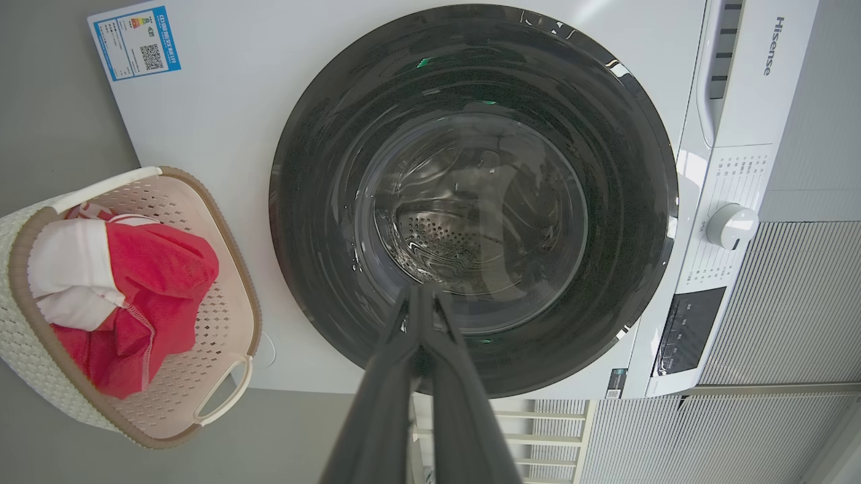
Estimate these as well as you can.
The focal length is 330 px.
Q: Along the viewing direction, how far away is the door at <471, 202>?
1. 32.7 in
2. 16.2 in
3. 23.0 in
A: 2.
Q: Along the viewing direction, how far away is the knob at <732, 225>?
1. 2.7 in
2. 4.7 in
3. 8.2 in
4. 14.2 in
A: 4.
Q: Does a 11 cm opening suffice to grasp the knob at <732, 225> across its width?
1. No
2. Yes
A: 2.
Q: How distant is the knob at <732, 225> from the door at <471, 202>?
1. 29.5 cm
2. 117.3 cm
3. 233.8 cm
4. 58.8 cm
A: 1.
